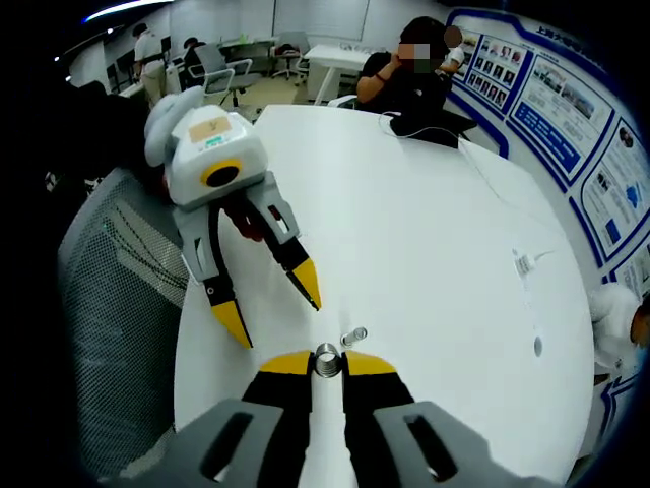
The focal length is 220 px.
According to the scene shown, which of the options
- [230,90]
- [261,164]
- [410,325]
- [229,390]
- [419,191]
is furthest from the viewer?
[230,90]

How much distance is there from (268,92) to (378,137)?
2.836 metres

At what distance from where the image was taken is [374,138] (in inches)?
17.87

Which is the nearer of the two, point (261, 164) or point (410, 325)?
point (261, 164)

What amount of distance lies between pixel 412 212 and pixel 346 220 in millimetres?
120

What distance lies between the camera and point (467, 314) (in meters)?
0.256

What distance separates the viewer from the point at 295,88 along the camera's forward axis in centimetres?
241.6

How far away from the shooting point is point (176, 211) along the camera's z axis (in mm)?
139

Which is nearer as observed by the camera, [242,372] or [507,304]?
[242,372]

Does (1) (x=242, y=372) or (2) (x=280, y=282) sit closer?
(1) (x=242, y=372)

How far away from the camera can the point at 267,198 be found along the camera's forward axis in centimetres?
17.1

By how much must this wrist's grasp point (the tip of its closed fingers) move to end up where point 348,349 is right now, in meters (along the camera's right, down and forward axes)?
(0.019, 0.046, 0.096)

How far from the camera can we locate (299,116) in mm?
479

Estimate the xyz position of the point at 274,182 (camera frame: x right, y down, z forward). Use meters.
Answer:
(-0.046, -0.060, 0.175)

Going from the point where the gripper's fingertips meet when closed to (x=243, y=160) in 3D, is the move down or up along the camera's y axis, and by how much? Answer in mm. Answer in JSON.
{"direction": "up", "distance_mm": 117}

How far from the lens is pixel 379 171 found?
385 millimetres

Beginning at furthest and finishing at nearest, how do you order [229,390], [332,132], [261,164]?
[332,132], [229,390], [261,164]

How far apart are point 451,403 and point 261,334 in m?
0.254

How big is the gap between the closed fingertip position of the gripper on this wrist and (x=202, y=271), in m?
0.114

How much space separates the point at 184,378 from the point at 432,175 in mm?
555

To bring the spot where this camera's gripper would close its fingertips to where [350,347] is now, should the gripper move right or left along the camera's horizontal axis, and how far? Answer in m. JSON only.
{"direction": "right", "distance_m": 0.021}

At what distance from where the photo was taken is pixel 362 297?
25.5 centimetres

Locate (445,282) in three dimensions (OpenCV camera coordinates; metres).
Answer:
(0.170, 0.044, 0.278)

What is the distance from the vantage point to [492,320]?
253 millimetres

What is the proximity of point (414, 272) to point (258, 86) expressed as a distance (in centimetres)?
354.7

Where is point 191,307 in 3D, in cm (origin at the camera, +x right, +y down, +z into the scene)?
(-16.9, 6.8, 21.9)

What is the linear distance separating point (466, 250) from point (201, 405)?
0.444m
